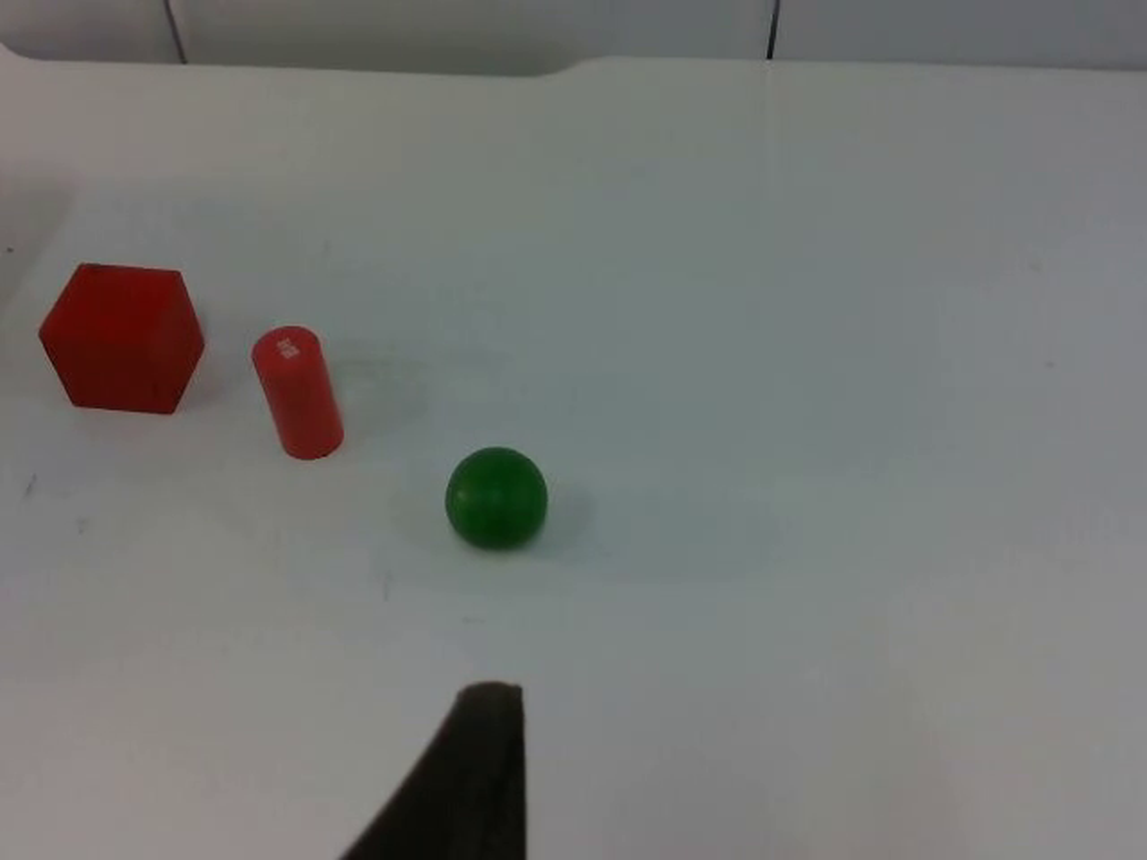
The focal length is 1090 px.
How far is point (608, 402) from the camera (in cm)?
52.8
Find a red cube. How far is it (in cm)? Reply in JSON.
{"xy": [124, 339], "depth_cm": 48.8}
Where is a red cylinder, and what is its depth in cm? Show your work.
Pixel: (300, 393)
Edge pixels: (268, 403), (331, 382)
Size in pixels = sqrt((331 - 268)**2 + (403 - 382)**2) = 66 px
Actual size ~ 2.8 cm
Distance from the camera = focal length * actual size / size in pixels = 1090 * 2.8 / 66 = 46.2 cm
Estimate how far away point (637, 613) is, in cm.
45.0
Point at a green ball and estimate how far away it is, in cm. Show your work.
Pixel: (497, 497)
Edge pixels: (445, 498), (547, 498)
Size in pixels = 547 - 445 = 102 px
Actual size ~ 4.3 cm
Distance from the camera = focal length * actual size / size in pixels = 1090 * 4.3 / 102 = 46.0 cm
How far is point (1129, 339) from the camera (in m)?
0.556
